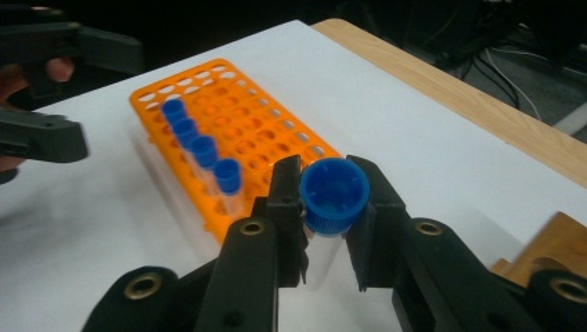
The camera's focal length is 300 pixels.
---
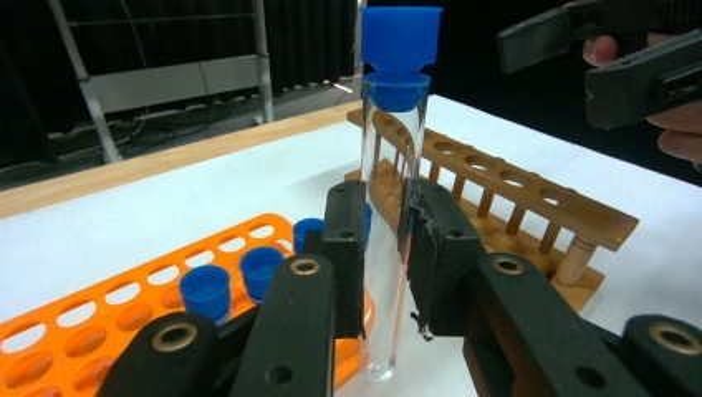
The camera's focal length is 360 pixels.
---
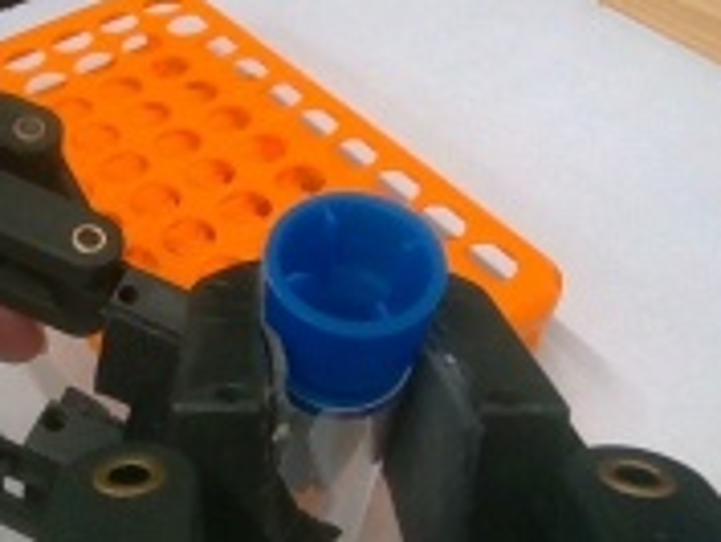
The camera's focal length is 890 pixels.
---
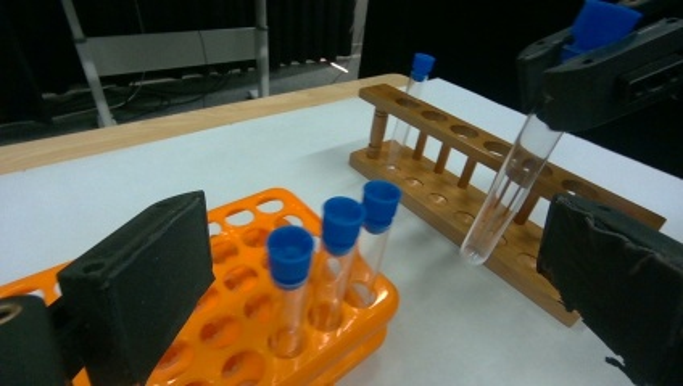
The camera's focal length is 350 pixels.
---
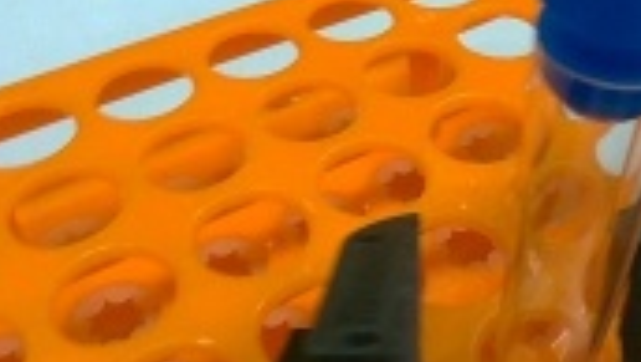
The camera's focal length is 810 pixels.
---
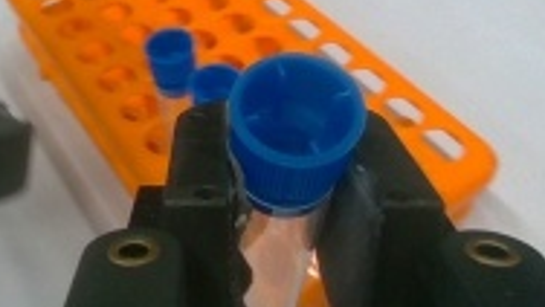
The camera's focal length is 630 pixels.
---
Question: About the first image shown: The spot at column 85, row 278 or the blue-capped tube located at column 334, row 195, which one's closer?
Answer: the blue-capped tube located at column 334, row 195

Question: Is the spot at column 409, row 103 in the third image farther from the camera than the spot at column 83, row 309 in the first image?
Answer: yes

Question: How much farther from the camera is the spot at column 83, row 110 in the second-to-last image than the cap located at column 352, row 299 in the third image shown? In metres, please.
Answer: 0.081 m

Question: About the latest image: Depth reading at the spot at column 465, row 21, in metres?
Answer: 0.389 m

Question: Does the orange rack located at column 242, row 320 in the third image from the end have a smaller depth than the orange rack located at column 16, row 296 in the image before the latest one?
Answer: no

